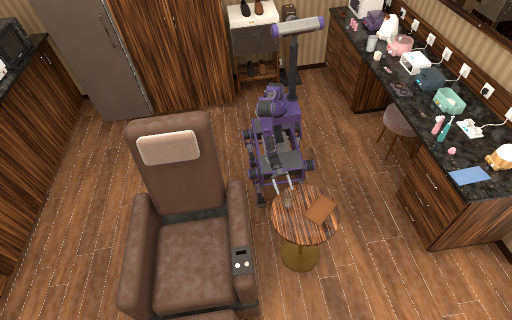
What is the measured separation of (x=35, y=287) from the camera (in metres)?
2.21

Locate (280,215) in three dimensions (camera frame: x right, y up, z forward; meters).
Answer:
(0.150, -0.339, 1.767)

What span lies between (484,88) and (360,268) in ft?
5.09

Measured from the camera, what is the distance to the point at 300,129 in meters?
2.46

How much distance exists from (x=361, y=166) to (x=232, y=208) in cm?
149.6

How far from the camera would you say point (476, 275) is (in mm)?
2054

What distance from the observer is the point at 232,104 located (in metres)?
3.48

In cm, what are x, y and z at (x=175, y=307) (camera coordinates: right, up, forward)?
(-45.9, -84.1, 165.2)

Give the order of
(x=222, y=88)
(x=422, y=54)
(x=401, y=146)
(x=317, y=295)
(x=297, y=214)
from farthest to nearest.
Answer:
(x=222, y=88), (x=401, y=146), (x=422, y=54), (x=317, y=295), (x=297, y=214)

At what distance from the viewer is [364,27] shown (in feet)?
9.62

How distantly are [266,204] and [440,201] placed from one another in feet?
4.26

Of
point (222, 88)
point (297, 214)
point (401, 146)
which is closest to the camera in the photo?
point (297, 214)

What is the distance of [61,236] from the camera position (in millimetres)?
2481

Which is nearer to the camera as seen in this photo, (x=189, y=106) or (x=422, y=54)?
(x=422, y=54)

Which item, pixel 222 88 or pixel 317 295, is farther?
pixel 222 88

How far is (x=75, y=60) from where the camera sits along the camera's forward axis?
109.99 inches

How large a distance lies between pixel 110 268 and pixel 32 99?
1777mm

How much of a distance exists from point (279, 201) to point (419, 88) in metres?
1.45

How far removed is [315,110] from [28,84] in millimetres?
2872

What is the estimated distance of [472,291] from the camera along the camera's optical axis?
6.526 ft

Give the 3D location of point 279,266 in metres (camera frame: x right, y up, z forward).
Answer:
(0.178, -0.805, 2.189)

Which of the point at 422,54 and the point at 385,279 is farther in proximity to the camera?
the point at 422,54

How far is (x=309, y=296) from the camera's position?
6.690 feet
